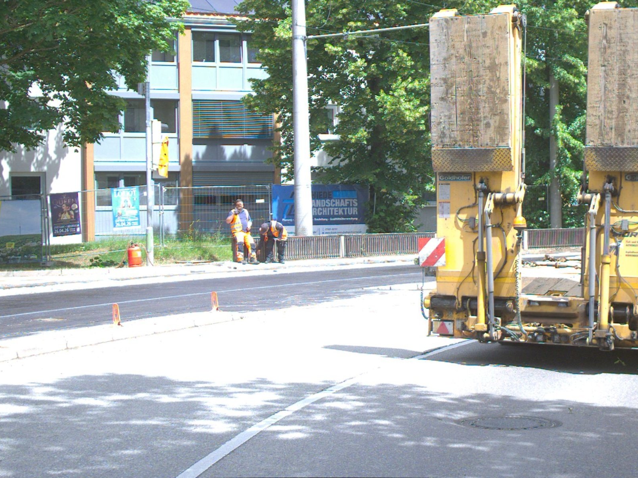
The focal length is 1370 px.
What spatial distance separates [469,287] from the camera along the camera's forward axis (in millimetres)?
13272

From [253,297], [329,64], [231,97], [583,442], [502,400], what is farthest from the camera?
[231,97]

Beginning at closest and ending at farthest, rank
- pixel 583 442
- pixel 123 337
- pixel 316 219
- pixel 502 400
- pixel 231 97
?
pixel 583 442 → pixel 502 400 → pixel 123 337 → pixel 316 219 → pixel 231 97

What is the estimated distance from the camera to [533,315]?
13061 mm

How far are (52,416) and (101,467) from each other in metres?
2.13

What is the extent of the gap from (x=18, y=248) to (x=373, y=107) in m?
12.1

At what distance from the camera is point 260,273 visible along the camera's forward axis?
30.8m

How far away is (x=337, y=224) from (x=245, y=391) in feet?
101

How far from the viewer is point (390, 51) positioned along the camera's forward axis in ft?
136

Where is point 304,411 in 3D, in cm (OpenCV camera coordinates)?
(-11, 132, 1053)

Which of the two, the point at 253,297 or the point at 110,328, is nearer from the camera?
the point at 110,328

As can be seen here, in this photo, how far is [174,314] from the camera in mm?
19569

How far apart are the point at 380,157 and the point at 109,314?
2473 cm

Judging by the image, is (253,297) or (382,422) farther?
(253,297)

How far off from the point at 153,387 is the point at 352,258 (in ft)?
79.9

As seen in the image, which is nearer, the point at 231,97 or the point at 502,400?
the point at 502,400

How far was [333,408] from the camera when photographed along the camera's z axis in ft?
34.9

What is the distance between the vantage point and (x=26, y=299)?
22.1 metres

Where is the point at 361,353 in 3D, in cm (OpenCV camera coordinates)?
(46, 122, 1469)

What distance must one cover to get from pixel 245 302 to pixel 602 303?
10.3 metres

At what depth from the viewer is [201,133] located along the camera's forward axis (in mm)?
49661

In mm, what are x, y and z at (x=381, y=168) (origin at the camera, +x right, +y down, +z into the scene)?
(1940, -2184, 42593)

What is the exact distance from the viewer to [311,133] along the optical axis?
35.8 m
